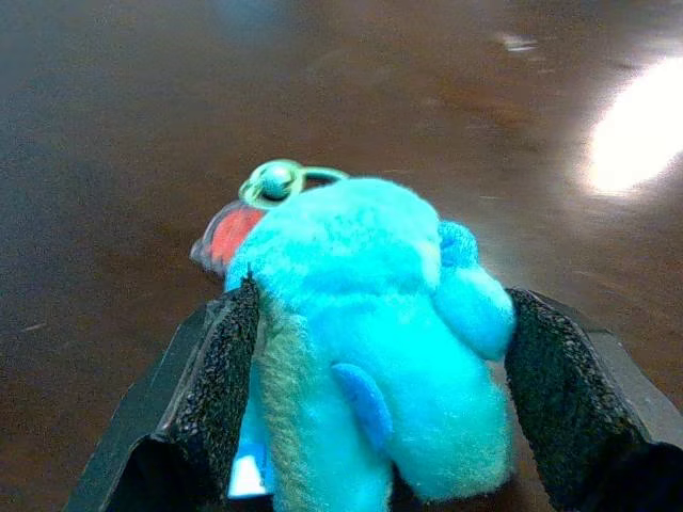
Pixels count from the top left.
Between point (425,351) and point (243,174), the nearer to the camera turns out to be point (425,351).
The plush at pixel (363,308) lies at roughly 9.7cm from the camera.
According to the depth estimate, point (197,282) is 13.4cm from the camera.
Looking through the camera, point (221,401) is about 7.5cm away.
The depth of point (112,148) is 17.1cm.
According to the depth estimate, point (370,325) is 9.5cm from the camera.
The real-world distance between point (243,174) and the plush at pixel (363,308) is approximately 8.5cm.
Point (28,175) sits 16.3cm from the camera.
